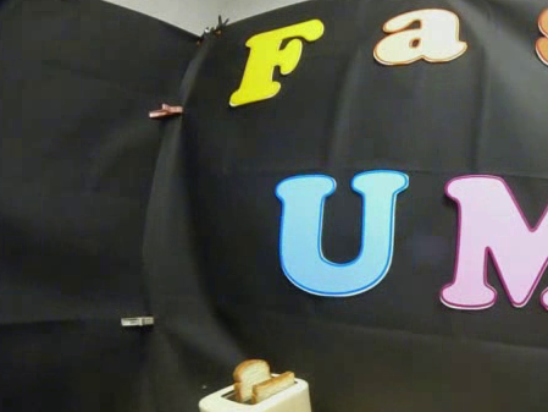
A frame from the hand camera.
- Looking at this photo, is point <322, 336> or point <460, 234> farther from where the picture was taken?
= point <322, 336>
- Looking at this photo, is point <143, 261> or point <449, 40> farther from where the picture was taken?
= point <143, 261>
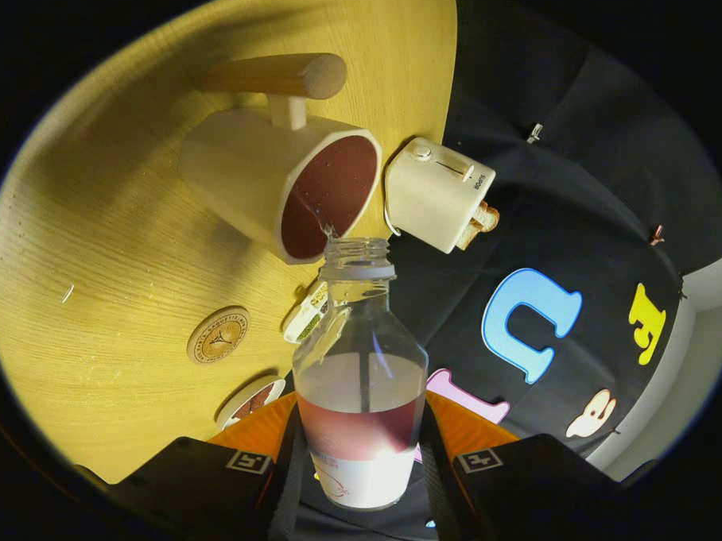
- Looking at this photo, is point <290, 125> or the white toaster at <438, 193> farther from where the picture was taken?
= white toaster at <438, 193>
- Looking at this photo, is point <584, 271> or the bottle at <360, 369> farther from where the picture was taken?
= point <584, 271>
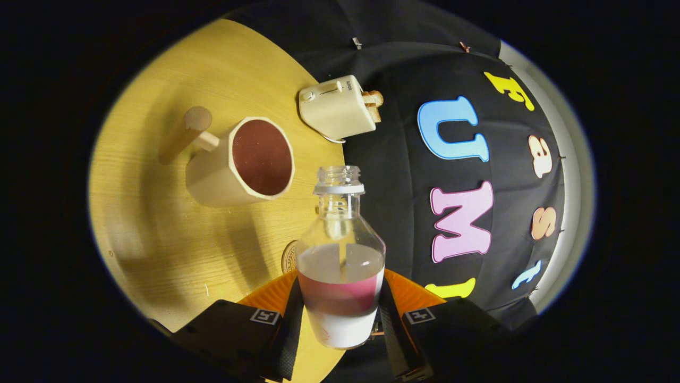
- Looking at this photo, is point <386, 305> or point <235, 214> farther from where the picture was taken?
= point <235, 214>
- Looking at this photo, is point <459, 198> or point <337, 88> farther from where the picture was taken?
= point <459, 198>
